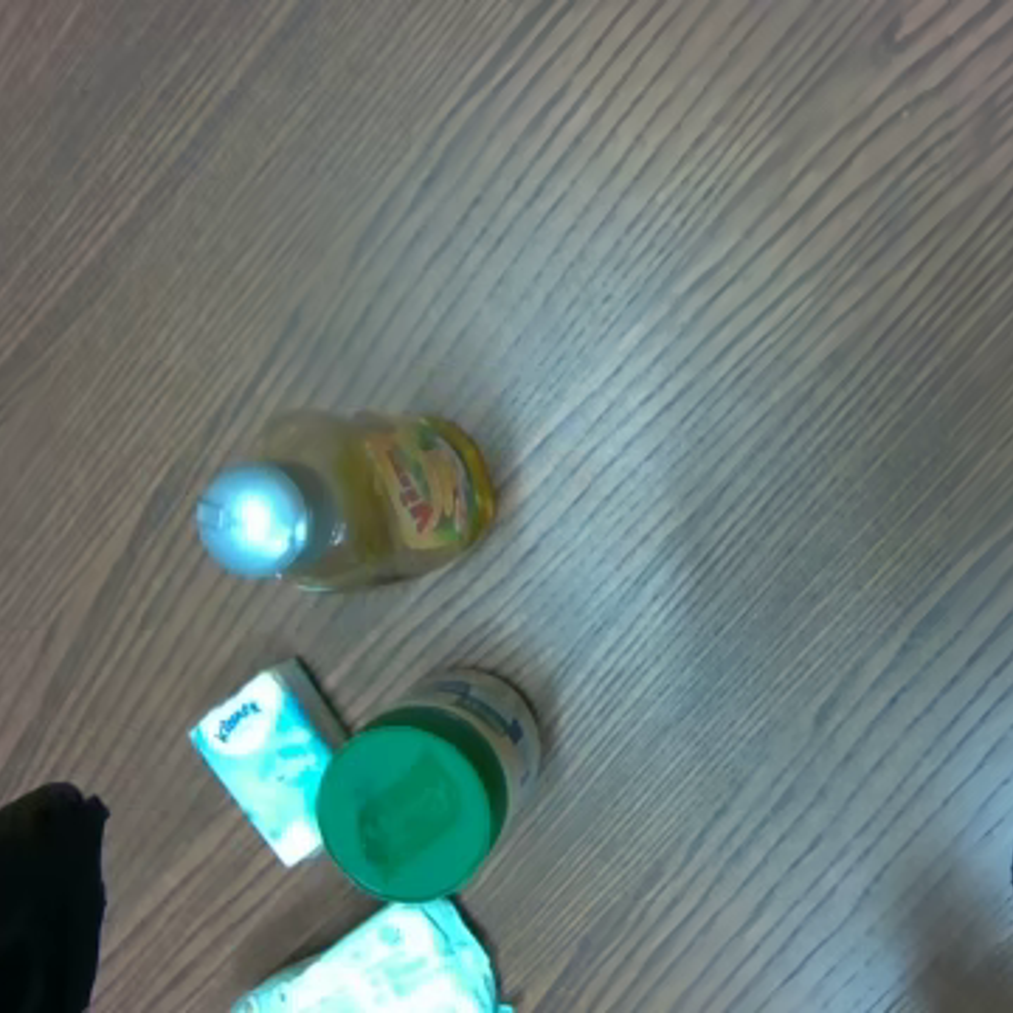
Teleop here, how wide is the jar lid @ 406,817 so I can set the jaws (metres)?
0.06 m

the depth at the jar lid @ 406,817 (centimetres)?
32 cm

